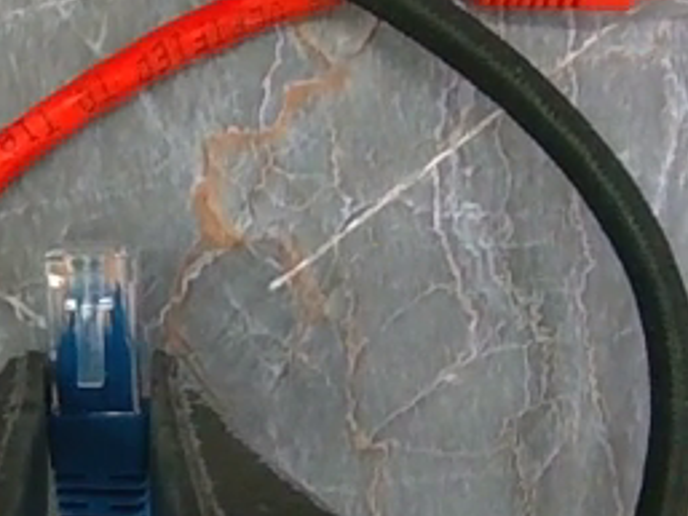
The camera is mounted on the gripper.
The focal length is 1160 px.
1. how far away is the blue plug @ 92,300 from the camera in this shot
0.142 metres
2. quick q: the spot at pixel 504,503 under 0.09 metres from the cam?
No
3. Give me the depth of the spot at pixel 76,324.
0.141 metres
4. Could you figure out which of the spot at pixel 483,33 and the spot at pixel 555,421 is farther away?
The spot at pixel 555,421
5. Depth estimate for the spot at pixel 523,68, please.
0.157 metres
